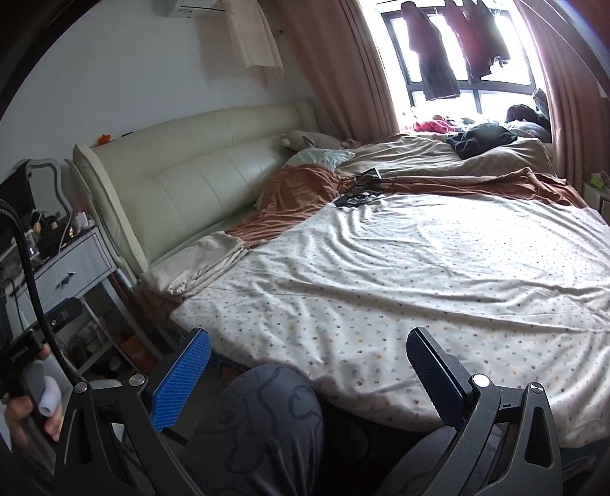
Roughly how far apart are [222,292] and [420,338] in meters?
0.518

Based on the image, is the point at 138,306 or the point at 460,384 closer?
the point at 460,384

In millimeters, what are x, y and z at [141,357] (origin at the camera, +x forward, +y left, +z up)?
(803, 759, -488)

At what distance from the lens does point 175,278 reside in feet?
2.026

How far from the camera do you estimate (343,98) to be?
1.598m

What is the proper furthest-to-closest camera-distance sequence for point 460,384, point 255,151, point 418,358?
point 255,151 > point 418,358 > point 460,384

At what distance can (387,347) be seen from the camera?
0.278 metres

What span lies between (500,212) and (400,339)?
24.09 inches

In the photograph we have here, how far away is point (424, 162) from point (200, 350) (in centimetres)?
134.9

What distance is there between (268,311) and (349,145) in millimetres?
1565

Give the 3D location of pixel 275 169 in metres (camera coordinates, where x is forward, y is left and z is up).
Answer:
(1.467, 0.193, 0.509)

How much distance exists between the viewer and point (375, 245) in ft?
1.847

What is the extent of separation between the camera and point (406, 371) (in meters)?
0.234

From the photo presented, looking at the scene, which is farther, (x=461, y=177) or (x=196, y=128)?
(x=196, y=128)

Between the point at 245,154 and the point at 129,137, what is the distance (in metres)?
0.701

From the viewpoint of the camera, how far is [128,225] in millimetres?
761

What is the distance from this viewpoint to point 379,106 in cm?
148.0

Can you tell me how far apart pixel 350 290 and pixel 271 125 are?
58.79 inches

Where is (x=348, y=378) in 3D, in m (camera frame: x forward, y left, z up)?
(0.251, -0.052, -0.157)

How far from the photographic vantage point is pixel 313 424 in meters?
0.219

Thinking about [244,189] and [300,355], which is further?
[244,189]

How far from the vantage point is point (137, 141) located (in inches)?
32.21

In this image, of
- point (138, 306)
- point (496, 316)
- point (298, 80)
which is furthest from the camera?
point (298, 80)
